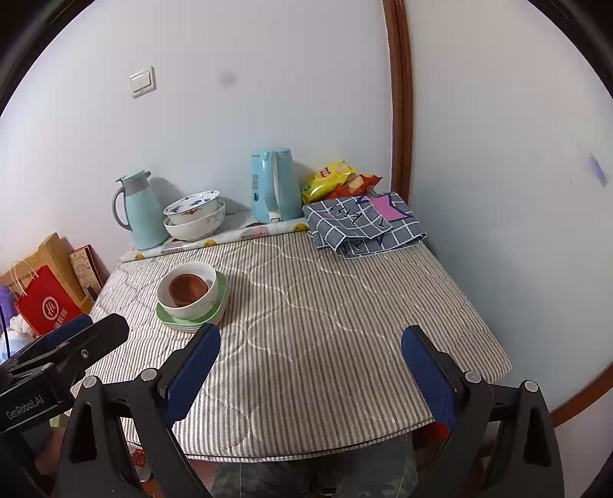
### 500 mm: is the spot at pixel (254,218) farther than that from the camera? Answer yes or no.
yes

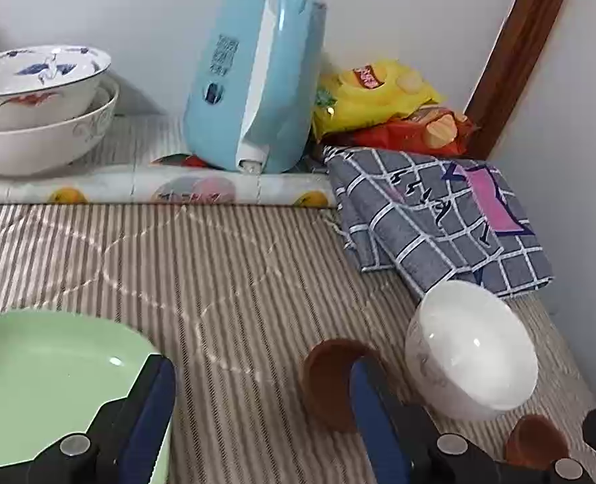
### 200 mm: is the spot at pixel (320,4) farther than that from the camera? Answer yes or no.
yes

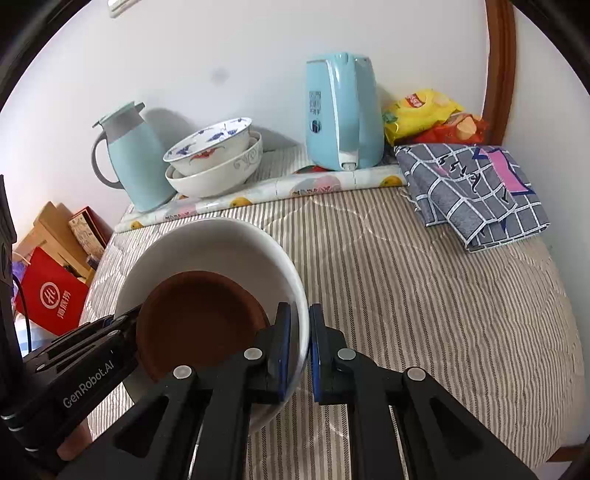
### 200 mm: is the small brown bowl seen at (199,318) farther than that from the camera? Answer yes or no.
no

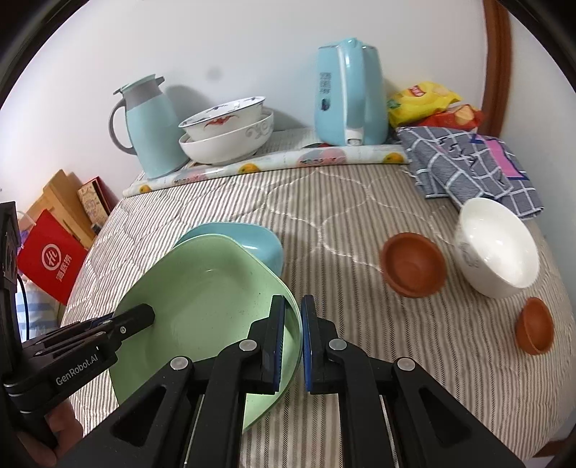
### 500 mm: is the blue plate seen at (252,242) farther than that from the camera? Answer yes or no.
no

